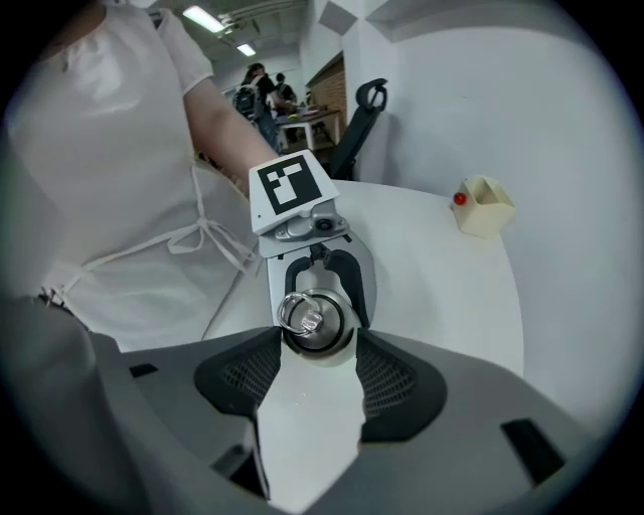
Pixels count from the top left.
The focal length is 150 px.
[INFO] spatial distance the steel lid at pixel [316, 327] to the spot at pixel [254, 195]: 0.131 meters.
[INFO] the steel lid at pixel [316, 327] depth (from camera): 0.095 meters.
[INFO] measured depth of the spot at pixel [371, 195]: 0.404 meters.
